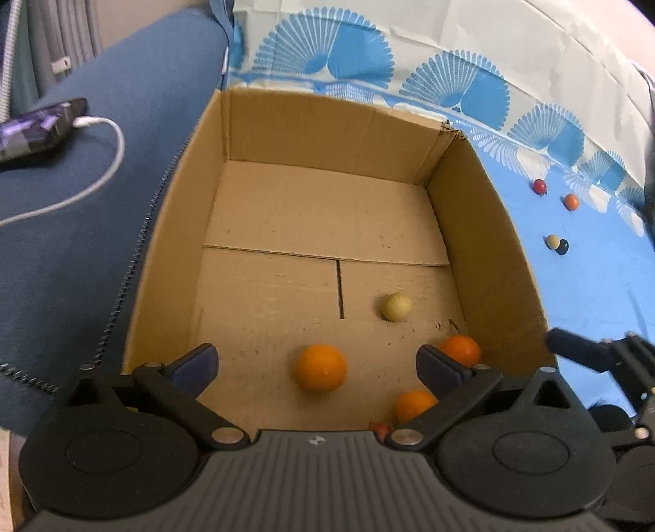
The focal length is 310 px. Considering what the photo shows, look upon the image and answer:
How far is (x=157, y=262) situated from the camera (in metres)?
0.168

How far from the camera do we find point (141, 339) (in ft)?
0.471

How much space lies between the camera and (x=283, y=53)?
469 mm

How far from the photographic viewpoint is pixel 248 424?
211 millimetres

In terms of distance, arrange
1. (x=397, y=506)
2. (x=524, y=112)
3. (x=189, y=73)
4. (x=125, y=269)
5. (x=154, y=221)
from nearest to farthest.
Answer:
(x=397, y=506), (x=125, y=269), (x=154, y=221), (x=189, y=73), (x=524, y=112)

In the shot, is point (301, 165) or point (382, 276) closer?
point (382, 276)

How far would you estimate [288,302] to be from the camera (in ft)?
0.897

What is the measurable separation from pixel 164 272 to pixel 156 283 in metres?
0.014

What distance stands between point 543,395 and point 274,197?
1.016 feet

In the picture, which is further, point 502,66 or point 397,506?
point 502,66

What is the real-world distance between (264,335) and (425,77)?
57.7 centimetres

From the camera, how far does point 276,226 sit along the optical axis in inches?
12.22

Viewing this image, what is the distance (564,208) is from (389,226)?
1.610 ft

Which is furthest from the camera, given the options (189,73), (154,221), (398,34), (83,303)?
(398,34)

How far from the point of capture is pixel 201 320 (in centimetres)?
24.5

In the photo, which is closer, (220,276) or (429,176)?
(220,276)

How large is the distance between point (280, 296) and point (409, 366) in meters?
0.135

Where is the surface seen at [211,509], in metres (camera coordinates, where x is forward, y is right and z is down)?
(0.037, -0.018, 0.040)

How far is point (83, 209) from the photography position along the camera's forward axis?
17.5cm

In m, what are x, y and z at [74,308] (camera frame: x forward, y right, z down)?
(0.169, -0.180, 0.026)

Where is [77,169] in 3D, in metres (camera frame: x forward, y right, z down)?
(0.167, -0.185, -0.079)

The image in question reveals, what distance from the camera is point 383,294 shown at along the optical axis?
295 mm

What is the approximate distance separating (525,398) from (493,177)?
0.539 m
